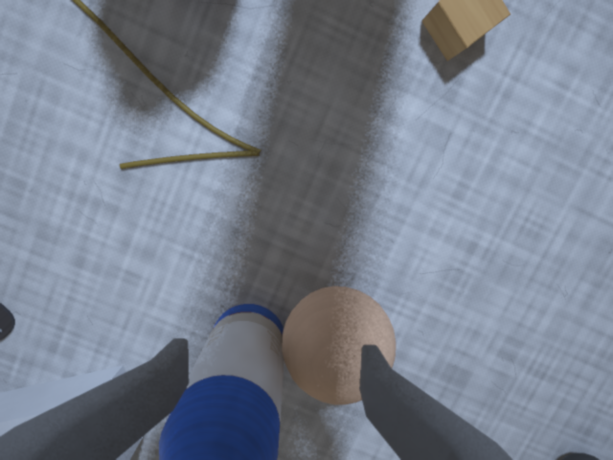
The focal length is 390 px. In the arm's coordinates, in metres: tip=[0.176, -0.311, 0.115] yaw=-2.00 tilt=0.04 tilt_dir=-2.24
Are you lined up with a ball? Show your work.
Ball: at (334, 342)
Going straight down, the gripper lands at: (284, 271)
Error right in the image ≈ 0.028 m
Error up in the image ≈ -0.019 m
Image right, in the arm's axes = (cos(yaw), sin(yaw)) = (cos(-2.00), sin(-2.00)) = (-0.416, -0.909)
Image up, in the arm's axes = (-sin(yaw), cos(yaw)) = (0.909, -0.416)
Move = error right · image right + error up · image up = 0.028 · (-0.416, -0.909) + (-0.019) · (0.909, -0.416) = (-0.029, -0.018) m
Goal = tip + move = (0.176, -0.311) + (-0.029, -0.018) = (0.147, -0.329) m
Distance to move = √((-0.029)² + (-0.018)²) = 0.034 m
Lined up (within 0.02 m)? 0.034 ≥ 0.02, so no
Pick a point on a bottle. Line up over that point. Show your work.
Bottle: at (231, 392)
Going straight down, the gripper lands at: (284, 271)
Error right in the image ≈ -0.018 m
Error up in the image ≈ -0.024 m
Image right, in the arm's axes = (cos(yaw), sin(yaw)) = (cos(-2.00), sin(-2.00)) = (-0.416, -0.909)
Image up, in the arm's axes = (-sin(yaw), cos(yaw)) = (0.909, -0.416)
Move = error right · image right + error up · image up = -0.018 · (-0.416, -0.909) + (-0.024) · (0.909, -0.416) = (-0.014, 0.026) m
Goal = tip + move = (0.176, -0.311) + (-0.014, 0.026) = (0.162, -0.285) m
Distance to move = √((-0.014)² + 0.026²) = 0.030 m
Lined up before the move (within 0.02 m)? 0.030 ≥ 0.02, so no
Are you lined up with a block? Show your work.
Block: at (463, 22)
Going straight down, the gripper lands at: (284, 271)
Error right in the image ≈ 0.093 m
Error up in the image ≈ 0.148 m
Image right, in the arm's axes = (cos(yaw), sin(yaw)) = (cos(-2.00), sin(-2.00)) = (-0.416, -0.909)
Image up, in the arm's axes = (-sin(yaw), cos(yaw)) = (0.909, -0.416)
Move = error right · image right + error up · image up = 0.093 · (-0.416, -0.909) + 0.148 · (0.909, -0.416) = (0.096, -0.146) m
Goal = tip + move = (0.176, -0.311) + (0.096, -0.146) = (0.272, -0.457) m
Distance to move = √(0.096² + (-0.146)²) = 0.175 m
Lined up (within 0.02 m)? 0.175 ≥ 0.02, so no
